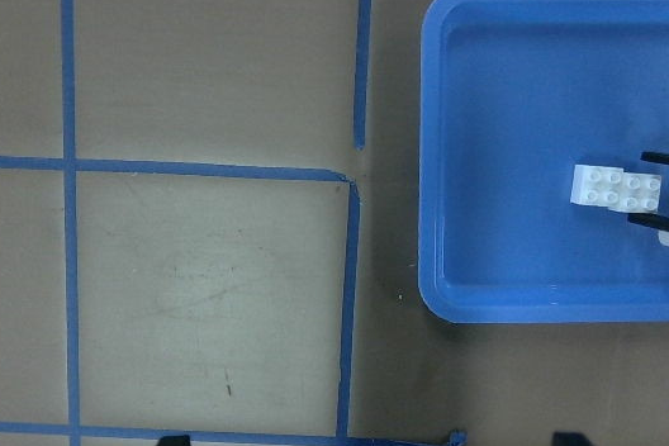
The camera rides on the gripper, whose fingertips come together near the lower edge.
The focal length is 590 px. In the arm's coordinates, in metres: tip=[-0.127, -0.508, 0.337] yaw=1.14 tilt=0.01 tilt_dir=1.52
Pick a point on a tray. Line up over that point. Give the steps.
Tray: at (549, 75)
Where the gripper would land: (344, 251)
Offset right in the image ≈ 0.171 m
Offset up in the image ≈ 0.143 m
Image right, in the arm's axes = (cos(yaw), sin(yaw)) = (cos(1.14), sin(1.14)) = (0.418, 0.909)
Image up, in the arm's axes = (-sin(yaw), cos(yaw)) = (-0.909, 0.418)
Move = offset right × image right + offset up × image up = 0.171 × (0.418, 0.909) + 0.143 × (-0.909, 0.418) = (-0.059, 0.215) m
Target = tip + move = (-0.127, -0.508) + (-0.059, 0.215) = (-0.186, -0.293) m
Length of the move = √((-0.059)² + 0.215²) = 0.223 m
Lined up already (within 0.02 m)? 0.223 ≥ 0.02, so no
